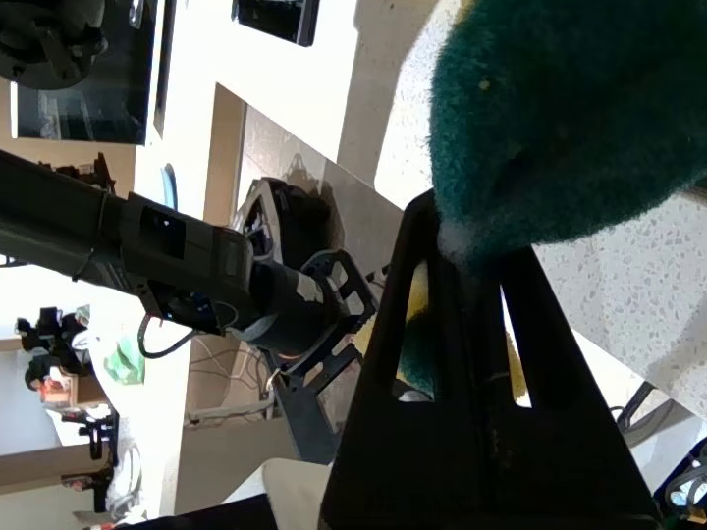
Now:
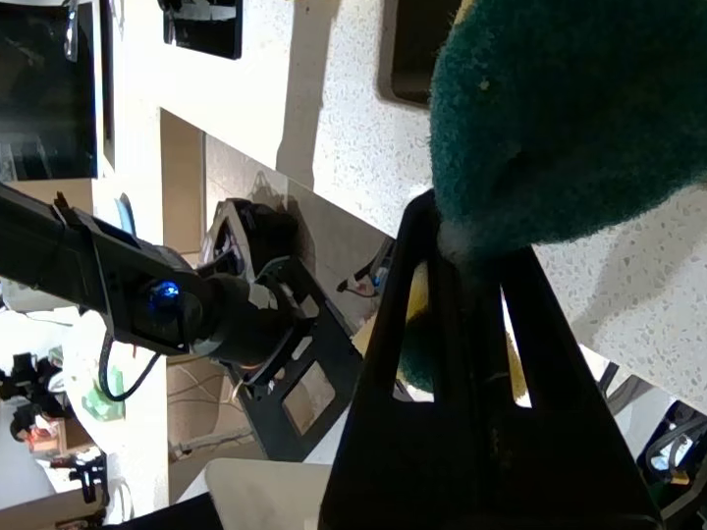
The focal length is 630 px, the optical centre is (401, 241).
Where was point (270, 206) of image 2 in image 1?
[304, 189]
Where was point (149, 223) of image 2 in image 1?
[192, 198]
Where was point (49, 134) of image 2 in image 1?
[99, 95]
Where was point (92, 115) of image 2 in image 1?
[147, 81]
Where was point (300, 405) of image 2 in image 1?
[334, 402]
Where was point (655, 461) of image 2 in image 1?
[673, 496]
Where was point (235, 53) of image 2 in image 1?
[302, 38]
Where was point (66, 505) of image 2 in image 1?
[72, 459]
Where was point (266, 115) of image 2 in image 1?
[328, 105]
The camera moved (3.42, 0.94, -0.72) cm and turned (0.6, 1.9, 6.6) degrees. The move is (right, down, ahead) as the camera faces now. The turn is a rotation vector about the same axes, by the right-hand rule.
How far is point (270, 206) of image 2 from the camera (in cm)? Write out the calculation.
Match in image 1: (304, 189)
Lens distortion: small
With the camera's turn undone = (304, 189) rotated by (-0.6, -1.9, -6.6) degrees = (278, 208)
Shift in x = 278 - 270 = 8 px, too small to triangulate
Estimated depth ~ 273.8 cm
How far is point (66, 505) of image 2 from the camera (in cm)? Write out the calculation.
Match in image 1: (72, 459)
Lens distortion: small
With the camera's turn undone = (72, 459) rotated by (-0.6, -1.9, -6.6) degrees = (72, 509)
Shift in x = 72 - 66 = 6 px, too small to triangulate
Estimated depth ~ 302.3 cm
